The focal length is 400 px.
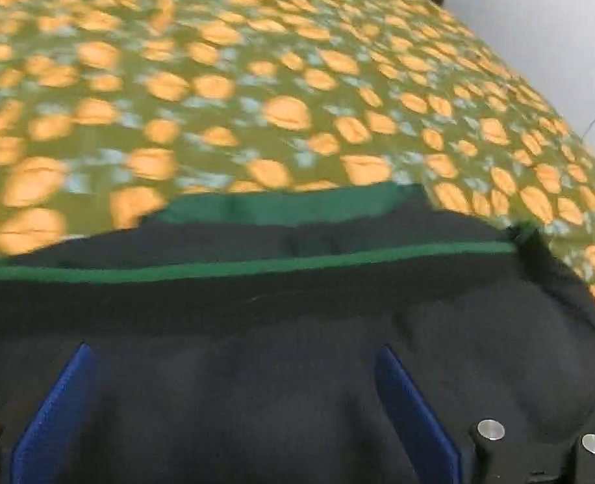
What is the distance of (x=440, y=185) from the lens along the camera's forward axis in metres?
0.376

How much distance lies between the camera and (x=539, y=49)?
117.2cm

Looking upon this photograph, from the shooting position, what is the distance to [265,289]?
0.219m

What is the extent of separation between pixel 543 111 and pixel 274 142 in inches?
19.82

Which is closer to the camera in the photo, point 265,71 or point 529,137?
point 265,71

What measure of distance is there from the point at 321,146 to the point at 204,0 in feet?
1.122

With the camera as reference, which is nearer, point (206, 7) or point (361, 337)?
point (361, 337)

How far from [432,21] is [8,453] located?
85.7cm

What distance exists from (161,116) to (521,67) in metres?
1.489

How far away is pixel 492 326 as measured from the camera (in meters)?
0.234

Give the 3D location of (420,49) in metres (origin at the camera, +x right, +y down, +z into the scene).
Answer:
(0.204, -0.298, 0.563)

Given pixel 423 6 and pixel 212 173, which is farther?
pixel 423 6

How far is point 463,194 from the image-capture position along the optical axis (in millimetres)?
379

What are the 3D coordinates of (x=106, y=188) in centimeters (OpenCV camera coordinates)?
(-13.7, -3.9, 26.4)

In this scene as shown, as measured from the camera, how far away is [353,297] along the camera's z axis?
0.741 ft

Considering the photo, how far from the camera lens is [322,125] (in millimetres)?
376

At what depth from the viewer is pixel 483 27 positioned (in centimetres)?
141.4

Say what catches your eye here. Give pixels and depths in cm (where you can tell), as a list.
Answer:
- floral bedspread (105, 67): 34.1 cm
- black jacket (249, 366)
